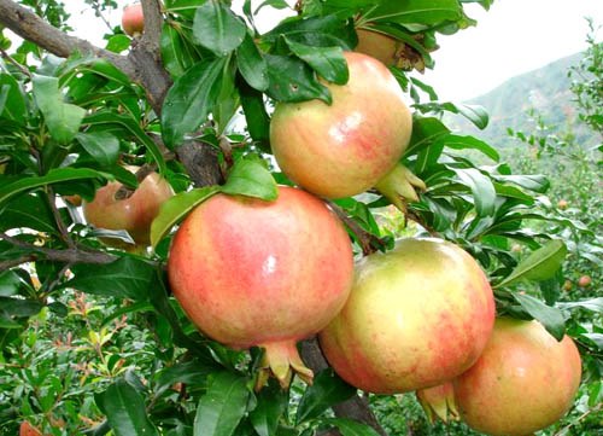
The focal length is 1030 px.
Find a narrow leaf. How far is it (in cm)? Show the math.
Location: (115, 279)
Edges: (63, 284), (152, 278)
Apparent span = sqrt((152 - 63)^2 + (284 - 278)^2) = 89 px
Real span: about 5.0 cm
Distance = focal length * real span / apparent span = 1030 * 5.0 / 89 = 57.9 cm
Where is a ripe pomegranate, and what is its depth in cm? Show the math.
Location: (262, 272)
Edges: (173, 245), (346, 296)
Apparent span = sqrt((346 - 173)^2 + (296 - 245)^2) = 180 px
Real span: about 8.7 cm
Distance = focal length * real span / apparent span = 1030 * 8.7 / 180 = 49.8 cm
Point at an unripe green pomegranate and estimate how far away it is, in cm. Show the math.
Location: (411, 318)
Edges: (337, 371), (480, 269)
Apparent span = sqrt((480 - 337)^2 + (371 - 269)^2) = 176 px
Real span: about 9.1 cm
Distance = focal length * real span / apparent span = 1030 * 9.1 / 176 = 53.3 cm
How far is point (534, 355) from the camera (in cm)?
59.0
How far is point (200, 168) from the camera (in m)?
0.575
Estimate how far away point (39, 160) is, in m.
0.571
